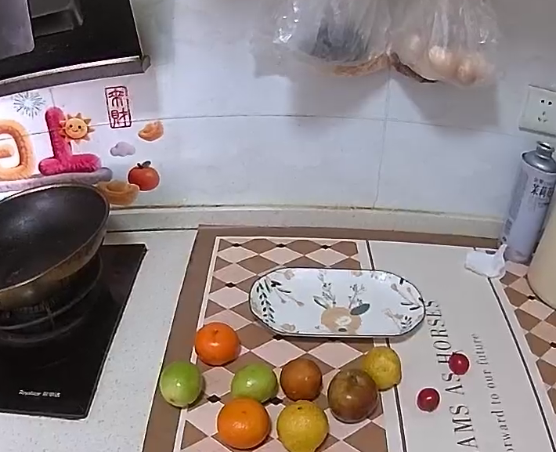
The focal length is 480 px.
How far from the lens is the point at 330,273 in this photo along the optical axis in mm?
807

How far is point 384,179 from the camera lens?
918mm

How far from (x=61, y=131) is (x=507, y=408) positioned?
0.900 m

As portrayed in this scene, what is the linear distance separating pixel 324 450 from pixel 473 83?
23.34 inches

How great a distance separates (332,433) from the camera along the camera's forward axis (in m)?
0.564

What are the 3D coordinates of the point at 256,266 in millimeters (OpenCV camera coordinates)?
(-38, 73, 857)

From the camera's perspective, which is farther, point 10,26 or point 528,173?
point 528,173

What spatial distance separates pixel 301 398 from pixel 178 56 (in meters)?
0.590

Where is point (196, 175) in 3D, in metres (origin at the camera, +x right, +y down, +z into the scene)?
(-0.154, -0.101, 0.915)

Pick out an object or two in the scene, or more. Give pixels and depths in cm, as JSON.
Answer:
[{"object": "spray can", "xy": [533, 200], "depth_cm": 82.6}, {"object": "oval patterned plate", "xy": [338, 301], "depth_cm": 77.0}, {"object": "black wok", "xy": [24, 244], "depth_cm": 79.1}]

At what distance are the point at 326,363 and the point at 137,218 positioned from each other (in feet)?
1.662

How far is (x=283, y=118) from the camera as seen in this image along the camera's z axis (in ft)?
2.799

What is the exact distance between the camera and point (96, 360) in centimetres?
65.8

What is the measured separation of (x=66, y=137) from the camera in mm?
859

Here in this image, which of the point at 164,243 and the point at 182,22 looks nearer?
the point at 182,22

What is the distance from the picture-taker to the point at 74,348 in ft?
2.220

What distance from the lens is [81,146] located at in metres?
0.873
